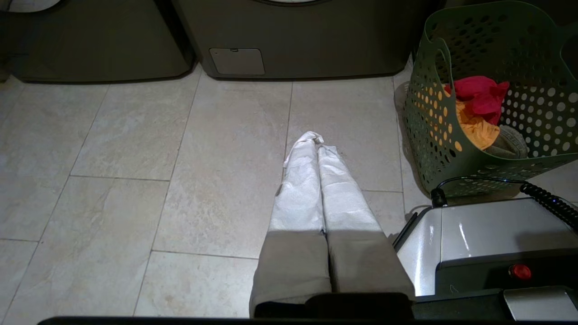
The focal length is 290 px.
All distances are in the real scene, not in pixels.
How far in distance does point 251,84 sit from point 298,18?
0.291 m

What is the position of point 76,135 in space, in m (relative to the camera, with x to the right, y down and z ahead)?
(-0.694, -0.095, 0.950)

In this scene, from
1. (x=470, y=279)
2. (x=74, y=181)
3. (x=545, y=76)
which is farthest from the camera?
(x=74, y=181)

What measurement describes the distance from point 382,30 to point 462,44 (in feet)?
0.661

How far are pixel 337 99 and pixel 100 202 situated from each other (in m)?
0.771

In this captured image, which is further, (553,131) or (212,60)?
(212,60)

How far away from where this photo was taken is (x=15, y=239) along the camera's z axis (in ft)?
2.655

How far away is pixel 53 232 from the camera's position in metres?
0.808

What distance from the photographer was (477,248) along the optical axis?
48.4 centimetres

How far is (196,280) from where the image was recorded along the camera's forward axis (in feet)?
2.374

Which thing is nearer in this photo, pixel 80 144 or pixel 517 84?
pixel 517 84

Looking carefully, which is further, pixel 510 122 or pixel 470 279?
pixel 510 122

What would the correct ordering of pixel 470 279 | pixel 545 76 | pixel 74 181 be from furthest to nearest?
1. pixel 74 181
2. pixel 545 76
3. pixel 470 279

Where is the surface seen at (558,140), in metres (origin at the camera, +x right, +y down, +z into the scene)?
(0.560, -0.049, 0.599)

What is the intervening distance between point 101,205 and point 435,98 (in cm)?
90.7

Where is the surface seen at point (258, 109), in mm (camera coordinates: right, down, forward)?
(-96, -177, 935)

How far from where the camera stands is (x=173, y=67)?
966 millimetres

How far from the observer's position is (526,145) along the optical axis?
0.674 meters

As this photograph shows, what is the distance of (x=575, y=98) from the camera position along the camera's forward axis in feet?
1.847

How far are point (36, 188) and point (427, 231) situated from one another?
42.10 inches

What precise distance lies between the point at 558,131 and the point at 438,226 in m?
0.359

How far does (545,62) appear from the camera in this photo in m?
0.622

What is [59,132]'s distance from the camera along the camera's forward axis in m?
0.959
